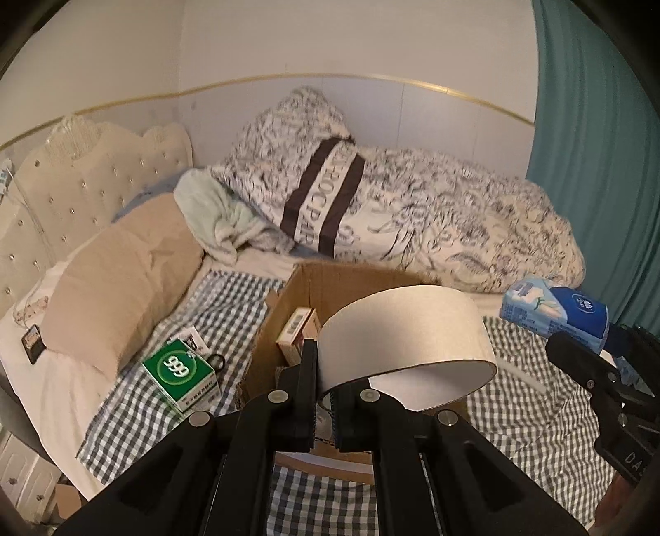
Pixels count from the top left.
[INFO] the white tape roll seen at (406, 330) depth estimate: 8cm
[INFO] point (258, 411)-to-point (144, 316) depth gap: 31cm
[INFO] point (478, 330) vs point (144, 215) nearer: point (478, 330)
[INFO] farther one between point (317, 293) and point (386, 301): point (317, 293)
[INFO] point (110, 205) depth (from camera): 84cm
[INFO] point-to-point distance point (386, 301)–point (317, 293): 35cm
